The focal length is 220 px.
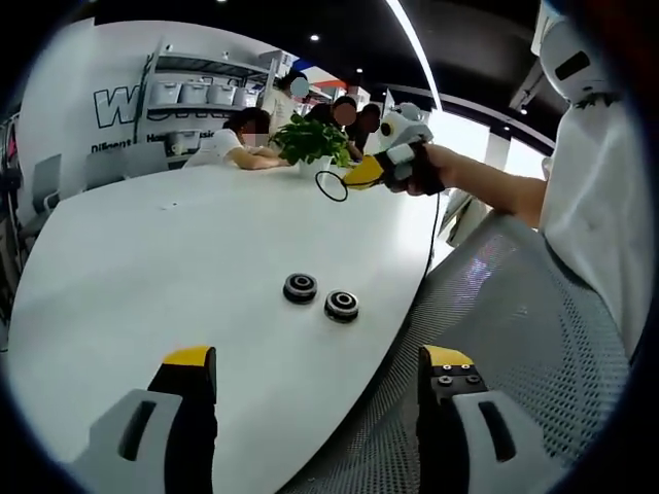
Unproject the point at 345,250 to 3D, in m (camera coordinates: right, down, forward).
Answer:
(0.039, 0.000, 0.420)

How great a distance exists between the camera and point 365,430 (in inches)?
5.57

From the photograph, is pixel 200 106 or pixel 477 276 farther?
pixel 200 106

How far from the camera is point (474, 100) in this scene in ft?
9.914

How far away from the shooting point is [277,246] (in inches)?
15.11

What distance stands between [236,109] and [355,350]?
2.612 m

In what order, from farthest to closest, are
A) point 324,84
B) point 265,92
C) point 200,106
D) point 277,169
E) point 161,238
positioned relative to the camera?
point 324,84
point 265,92
point 200,106
point 277,169
point 161,238

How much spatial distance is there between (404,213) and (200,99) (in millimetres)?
2217

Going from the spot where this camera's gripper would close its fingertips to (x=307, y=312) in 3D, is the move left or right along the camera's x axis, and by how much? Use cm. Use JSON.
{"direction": "left", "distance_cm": 2.5}

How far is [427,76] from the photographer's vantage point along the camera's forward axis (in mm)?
2701

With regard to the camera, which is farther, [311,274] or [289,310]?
[311,274]

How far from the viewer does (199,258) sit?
0.994 feet

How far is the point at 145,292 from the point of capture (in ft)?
0.694

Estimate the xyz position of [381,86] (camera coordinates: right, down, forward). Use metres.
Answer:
(1.419, -4.115, 4.198)

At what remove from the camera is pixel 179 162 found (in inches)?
69.31

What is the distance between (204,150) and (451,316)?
4.146 feet

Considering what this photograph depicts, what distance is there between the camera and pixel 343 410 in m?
0.153

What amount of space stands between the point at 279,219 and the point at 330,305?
0.991ft

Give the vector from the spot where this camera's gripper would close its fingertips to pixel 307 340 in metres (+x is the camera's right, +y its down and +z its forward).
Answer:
(-0.022, 0.038, 0.104)

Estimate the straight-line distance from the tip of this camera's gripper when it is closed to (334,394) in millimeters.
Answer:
89

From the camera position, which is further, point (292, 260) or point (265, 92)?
point (265, 92)

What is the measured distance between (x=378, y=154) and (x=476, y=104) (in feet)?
17.714

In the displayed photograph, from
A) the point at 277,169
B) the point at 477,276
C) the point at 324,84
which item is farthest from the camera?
the point at 324,84

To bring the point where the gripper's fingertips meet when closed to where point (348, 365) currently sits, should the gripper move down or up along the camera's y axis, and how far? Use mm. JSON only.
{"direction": "down", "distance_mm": 58}

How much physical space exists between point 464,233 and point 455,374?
1019mm

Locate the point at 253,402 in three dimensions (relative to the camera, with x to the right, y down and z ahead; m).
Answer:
(-0.060, 0.129, 0.144)

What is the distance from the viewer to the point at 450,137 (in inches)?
170.04
